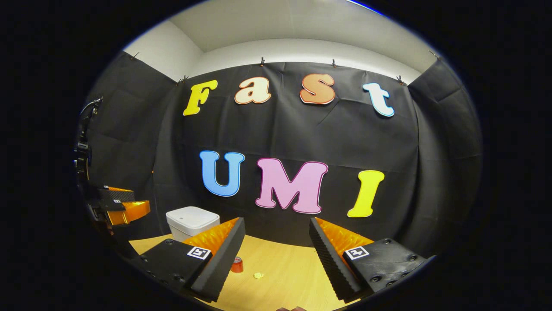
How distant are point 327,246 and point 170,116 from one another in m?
1.333

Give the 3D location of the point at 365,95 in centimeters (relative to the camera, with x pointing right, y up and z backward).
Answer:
(50.1, 41.9, -58.7)

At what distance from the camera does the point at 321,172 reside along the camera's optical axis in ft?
2.067

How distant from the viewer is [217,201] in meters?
0.795

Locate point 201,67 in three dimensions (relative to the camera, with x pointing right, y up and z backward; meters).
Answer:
(-0.840, 1.136, -0.981)

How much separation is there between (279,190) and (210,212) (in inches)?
14.99

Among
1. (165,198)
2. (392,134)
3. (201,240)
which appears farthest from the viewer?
(165,198)

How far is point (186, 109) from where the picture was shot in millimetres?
869

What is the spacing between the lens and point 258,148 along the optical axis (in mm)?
718

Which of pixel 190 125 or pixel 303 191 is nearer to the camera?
pixel 303 191

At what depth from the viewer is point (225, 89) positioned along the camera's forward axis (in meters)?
0.794

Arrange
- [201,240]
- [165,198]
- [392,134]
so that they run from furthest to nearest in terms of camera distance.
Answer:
[165,198], [392,134], [201,240]

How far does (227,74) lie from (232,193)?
3.251 feet

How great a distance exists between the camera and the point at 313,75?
68.2cm

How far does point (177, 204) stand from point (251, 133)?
863mm

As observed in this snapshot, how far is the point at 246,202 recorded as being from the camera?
0.741m

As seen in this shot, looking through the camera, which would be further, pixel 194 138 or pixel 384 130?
pixel 194 138

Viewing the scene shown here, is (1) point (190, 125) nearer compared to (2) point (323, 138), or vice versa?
(2) point (323, 138)

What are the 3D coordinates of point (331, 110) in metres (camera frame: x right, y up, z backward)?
(0.284, 0.294, -0.640)

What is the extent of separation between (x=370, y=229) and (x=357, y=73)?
1.098 meters

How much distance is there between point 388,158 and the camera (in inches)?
21.35

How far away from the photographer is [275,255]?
0.571 meters

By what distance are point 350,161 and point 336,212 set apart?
1.012 feet
